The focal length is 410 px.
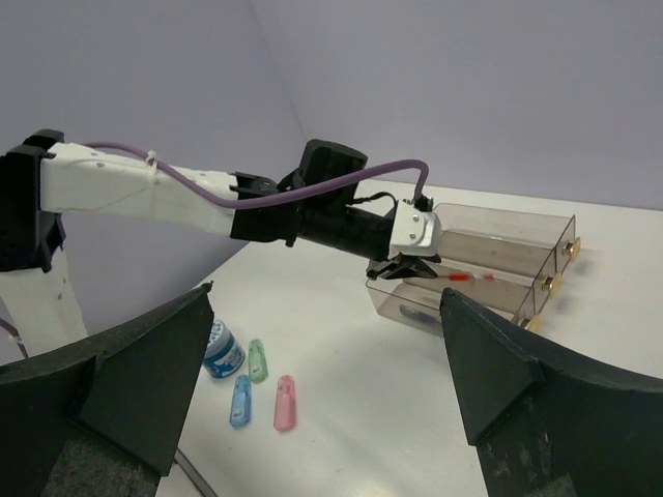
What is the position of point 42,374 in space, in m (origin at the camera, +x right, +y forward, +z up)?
(-0.053, 0.071, -0.023)

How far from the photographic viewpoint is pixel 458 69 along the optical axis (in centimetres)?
69.5

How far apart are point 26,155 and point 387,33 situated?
61.6cm

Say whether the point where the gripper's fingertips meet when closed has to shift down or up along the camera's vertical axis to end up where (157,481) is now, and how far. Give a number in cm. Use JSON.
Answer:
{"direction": "down", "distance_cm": 4.4}

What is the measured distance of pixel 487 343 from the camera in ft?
0.33

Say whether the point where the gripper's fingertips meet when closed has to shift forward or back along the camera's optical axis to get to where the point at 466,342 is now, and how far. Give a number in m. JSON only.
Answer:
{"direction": "back", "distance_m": 0.031}

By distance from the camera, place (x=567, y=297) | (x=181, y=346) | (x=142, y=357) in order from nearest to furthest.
(x=142, y=357) → (x=181, y=346) → (x=567, y=297)

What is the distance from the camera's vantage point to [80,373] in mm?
75

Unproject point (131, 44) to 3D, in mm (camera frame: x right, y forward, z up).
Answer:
(-396, 761, 381)

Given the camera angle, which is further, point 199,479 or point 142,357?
point 199,479

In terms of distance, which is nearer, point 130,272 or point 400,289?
point 400,289

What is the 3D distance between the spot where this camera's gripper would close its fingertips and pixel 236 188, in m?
0.30

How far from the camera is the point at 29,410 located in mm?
63

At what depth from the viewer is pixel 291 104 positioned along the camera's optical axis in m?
1.04

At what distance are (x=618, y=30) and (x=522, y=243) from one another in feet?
1.01

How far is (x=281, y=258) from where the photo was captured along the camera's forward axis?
0.87 metres

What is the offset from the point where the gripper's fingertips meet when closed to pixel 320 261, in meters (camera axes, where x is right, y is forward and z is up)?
(-0.034, 0.667, -0.013)

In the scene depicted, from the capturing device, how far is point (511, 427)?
0.288ft

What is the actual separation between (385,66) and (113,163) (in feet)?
1.88

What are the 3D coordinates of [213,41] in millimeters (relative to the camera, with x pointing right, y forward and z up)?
(-275, 876, 442)

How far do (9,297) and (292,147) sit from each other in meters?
0.77

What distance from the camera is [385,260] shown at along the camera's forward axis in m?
0.49

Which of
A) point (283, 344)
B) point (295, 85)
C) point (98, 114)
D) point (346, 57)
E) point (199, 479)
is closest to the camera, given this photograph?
point (199, 479)

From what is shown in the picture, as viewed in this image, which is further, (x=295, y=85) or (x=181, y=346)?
(x=295, y=85)

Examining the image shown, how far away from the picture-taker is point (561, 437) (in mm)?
67

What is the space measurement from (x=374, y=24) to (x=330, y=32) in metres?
0.11

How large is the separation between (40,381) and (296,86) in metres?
1.01
